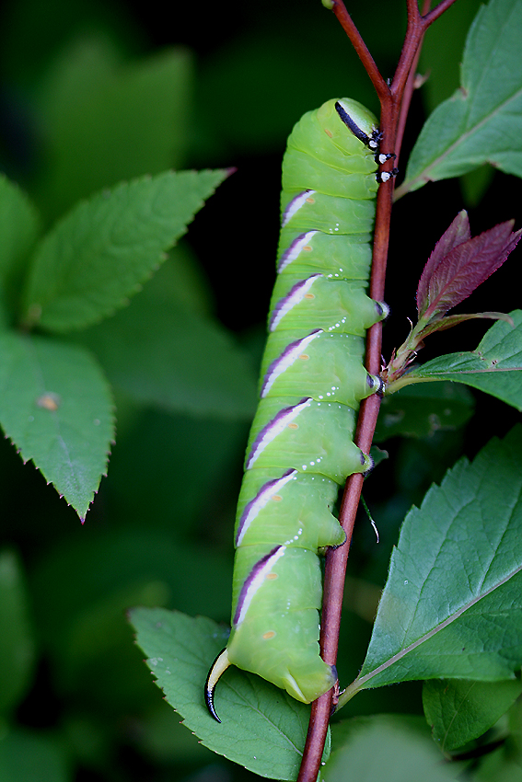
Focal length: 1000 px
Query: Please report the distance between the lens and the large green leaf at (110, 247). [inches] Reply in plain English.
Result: 6.0 inches from the camera.
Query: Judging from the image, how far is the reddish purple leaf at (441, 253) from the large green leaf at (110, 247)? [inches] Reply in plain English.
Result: It's about 2.2 inches.
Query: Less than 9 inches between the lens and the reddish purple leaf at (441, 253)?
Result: Yes
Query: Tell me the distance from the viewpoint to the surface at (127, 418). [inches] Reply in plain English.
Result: Somewhere near 8.2 inches.
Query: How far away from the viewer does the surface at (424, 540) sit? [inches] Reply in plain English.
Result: Approximately 4.8 inches.
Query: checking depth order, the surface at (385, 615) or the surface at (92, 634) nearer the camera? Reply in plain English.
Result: The closer one is the surface at (385, 615).
